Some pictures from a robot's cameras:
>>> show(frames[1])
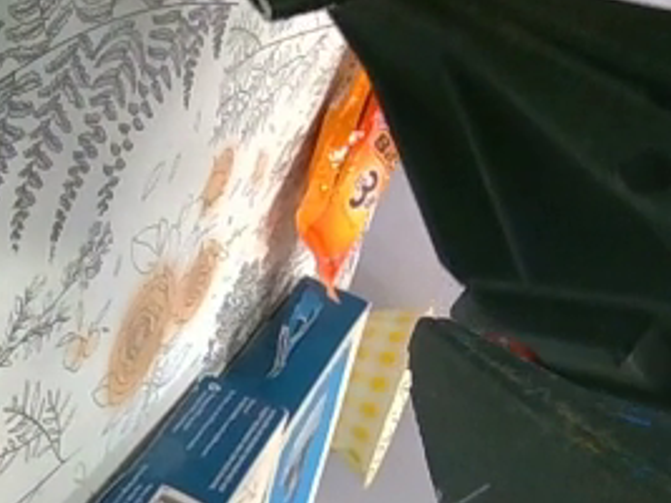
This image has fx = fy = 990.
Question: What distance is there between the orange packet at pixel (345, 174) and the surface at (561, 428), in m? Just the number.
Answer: 0.304

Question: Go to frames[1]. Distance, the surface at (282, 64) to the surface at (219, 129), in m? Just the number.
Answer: 0.050

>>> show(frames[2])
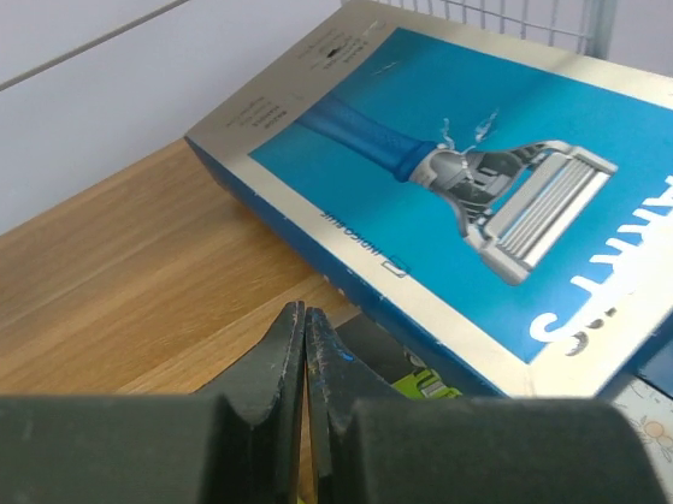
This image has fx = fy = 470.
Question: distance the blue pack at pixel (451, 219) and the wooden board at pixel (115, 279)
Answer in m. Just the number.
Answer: 0.164

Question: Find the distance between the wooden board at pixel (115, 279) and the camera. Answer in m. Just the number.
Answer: 0.227

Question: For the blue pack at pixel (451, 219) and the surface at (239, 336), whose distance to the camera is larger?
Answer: surface at (239, 336)

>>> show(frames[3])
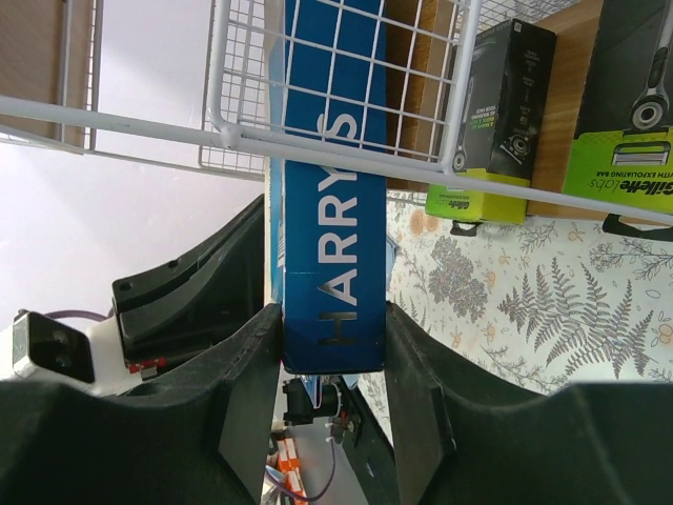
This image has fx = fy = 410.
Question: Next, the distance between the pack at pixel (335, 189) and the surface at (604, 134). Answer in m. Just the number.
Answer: 0.241

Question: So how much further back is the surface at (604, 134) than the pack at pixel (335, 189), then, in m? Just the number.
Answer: 0.145

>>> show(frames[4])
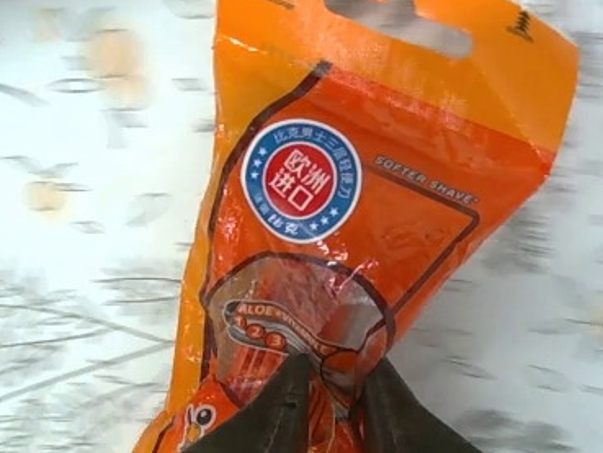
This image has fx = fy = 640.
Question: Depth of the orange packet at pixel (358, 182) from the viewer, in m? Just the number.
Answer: 0.135

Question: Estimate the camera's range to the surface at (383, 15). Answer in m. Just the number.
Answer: 0.136

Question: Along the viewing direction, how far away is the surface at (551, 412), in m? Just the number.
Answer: 0.158

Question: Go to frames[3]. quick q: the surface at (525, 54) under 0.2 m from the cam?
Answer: no

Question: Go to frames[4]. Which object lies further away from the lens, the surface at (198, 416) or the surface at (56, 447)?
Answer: surface at (56, 447)

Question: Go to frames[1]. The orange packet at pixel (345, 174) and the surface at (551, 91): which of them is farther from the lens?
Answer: orange packet at pixel (345, 174)

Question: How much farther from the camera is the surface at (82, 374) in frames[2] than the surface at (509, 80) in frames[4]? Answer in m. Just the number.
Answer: 0.059

